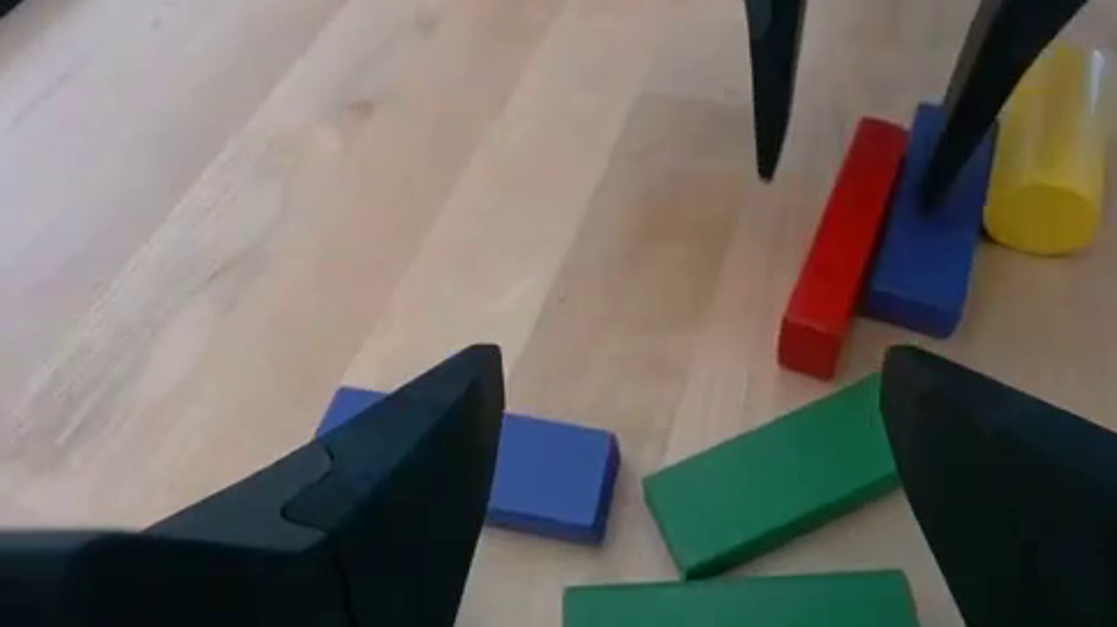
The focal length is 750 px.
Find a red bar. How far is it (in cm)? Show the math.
Pixel: (847, 241)
Edge pixels: (815, 237), (870, 256)
Size in the image = sqrt((870 - 815)^2 + (256 - 237)^2) = 58 px
Actual size: about 1.5 cm
Distance from the camera = focal length * actual size / size in the image = 750 * 1.5 / 58 = 19.4 cm
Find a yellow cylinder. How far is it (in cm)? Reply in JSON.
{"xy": [1046, 186], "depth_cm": 20.0}
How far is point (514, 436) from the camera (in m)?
0.184
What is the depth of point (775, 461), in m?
0.176
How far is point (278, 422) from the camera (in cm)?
20.7
